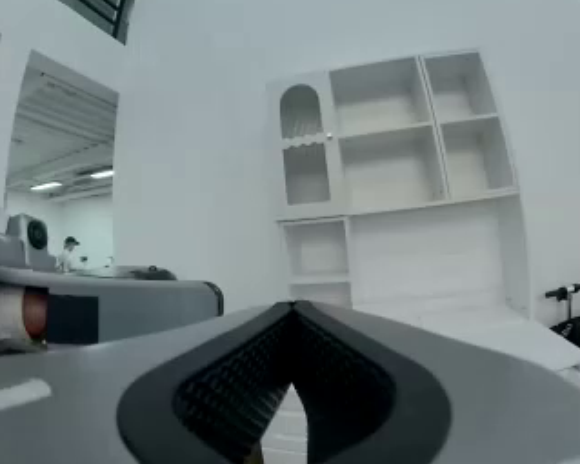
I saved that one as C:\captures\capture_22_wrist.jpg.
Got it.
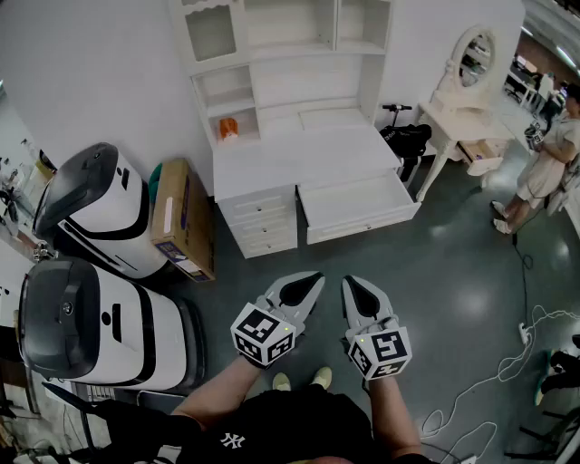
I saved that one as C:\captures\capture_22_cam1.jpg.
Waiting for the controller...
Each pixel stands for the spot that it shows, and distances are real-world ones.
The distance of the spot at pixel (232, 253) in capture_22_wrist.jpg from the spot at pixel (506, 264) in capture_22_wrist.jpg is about 130 cm.
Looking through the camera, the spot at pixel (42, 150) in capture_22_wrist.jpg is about 299 cm away.
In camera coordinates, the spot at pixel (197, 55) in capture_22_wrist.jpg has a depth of 148 cm.
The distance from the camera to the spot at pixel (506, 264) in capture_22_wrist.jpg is 105 cm.
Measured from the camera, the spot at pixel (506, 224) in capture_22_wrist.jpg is 101 cm away.
